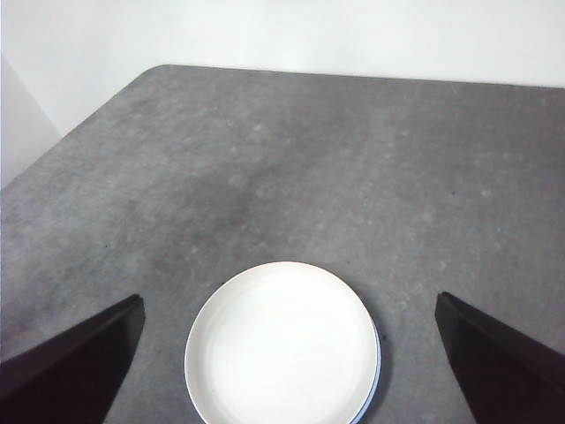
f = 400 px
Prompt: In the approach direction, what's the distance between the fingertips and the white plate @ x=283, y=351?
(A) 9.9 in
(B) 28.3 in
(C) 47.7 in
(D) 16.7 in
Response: A

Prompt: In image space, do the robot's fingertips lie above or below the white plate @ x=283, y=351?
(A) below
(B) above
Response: B

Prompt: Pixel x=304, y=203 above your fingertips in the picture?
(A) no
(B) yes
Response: B

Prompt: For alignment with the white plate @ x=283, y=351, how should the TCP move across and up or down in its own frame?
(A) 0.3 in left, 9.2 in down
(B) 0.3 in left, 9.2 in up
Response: A

